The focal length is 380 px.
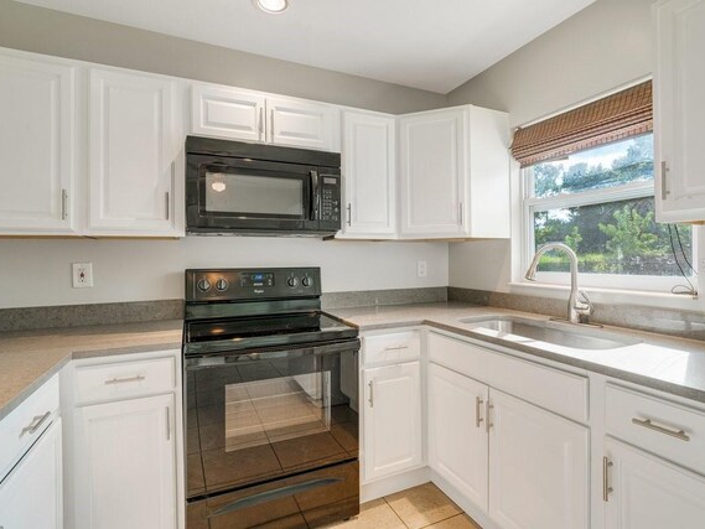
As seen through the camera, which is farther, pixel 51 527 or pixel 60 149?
pixel 60 149

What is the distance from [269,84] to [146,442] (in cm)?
196

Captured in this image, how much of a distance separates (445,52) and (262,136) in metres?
1.20

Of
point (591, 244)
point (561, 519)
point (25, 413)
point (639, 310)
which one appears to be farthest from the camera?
point (591, 244)

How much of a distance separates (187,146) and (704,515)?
2172mm

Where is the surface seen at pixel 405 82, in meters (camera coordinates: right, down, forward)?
(0.37, -1.25, 2.59)

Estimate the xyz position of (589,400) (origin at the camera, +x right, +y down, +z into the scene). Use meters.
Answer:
(0.75, 0.43, 1.17)

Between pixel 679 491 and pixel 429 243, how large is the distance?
1.95 m

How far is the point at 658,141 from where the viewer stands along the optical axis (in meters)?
1.24

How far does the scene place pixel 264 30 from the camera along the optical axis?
79.5 inches

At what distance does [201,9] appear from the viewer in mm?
1844

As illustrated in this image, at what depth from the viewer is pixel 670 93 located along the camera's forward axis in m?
1.20

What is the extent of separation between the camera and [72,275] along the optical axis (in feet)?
6.26

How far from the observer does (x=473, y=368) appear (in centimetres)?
166

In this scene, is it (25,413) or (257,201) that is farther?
(257,201)

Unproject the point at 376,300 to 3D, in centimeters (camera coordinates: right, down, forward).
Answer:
(16, 24, 253)

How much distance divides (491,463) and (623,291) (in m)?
0.96

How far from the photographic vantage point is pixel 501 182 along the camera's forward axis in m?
2.23

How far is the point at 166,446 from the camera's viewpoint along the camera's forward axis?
154 centimetres

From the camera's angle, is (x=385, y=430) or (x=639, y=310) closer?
(x=639, y=310)

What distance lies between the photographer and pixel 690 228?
1482 millimetres

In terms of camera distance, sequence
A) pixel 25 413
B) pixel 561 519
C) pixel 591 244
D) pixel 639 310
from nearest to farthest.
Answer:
pixel 25 413 < pixel 561 519 < pixel 639 310 < pixel 591 244

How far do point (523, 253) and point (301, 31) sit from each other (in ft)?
5.81
